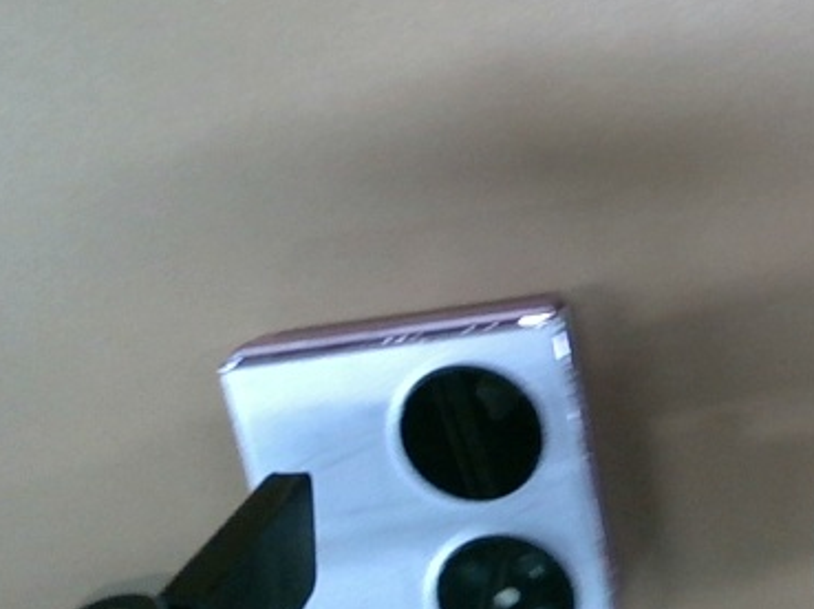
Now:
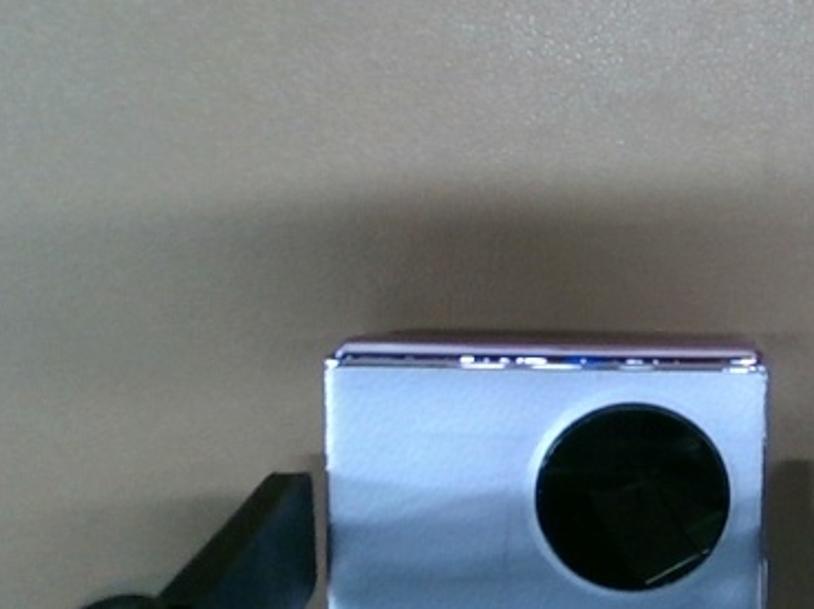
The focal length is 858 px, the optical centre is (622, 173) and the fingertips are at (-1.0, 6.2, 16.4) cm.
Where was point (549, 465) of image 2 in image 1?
[405, 416]
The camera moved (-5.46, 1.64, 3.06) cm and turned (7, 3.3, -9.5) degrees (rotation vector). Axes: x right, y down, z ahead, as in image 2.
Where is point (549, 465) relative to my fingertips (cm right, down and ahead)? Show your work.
Same point in image 1: (405, 416)
Lens distortion: small
Corrected for the turn = (405, 416) rotated by (-7, -3.3, 9.5) degrees = (293, 492)
Shift in x = 293 − 549 = -256 px
Pixels from centre = 293 − 622 = -329 px
Depth = (focal length × move right − pixels from centre × move ahead) / shift = (858 × (-5.46) − (-329) × 3.06) / (-256) = (-4684.68 − (-1006.74)) / (-256) = -3677.94 / (-256) = 14.4 cm
Right of the camera = (x − centre x) × depth / focal length = (549 − 622) × 14.4 / 858 = -1.2 cm
Down from the camera = (y − centre y) × depth / focal length = (465 − 173) × 14.4 / 858 = 4.9 cm
Offset = (right, down, depth) − fingertips = (-1.2, 4.9, 14.4) − (-1.0, 6.2, 16.4) = (-0.2, -1.3, -2.0) cm
Between the fingers? maybe
